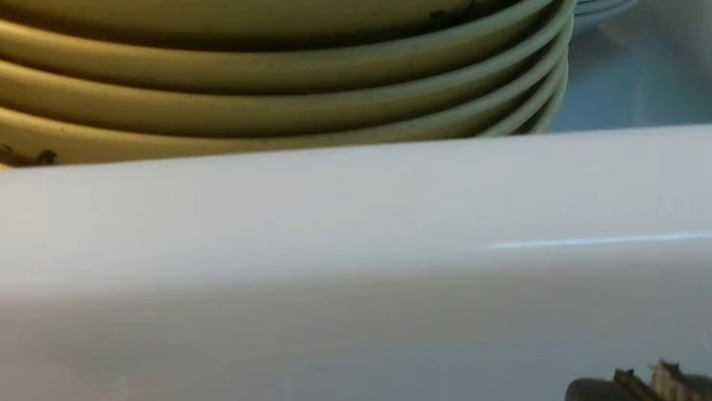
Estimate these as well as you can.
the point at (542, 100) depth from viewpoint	23.0 cm
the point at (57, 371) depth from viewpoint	12.6 cm
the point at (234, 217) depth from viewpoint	12.1 cm
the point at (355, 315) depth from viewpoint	11.8 cm
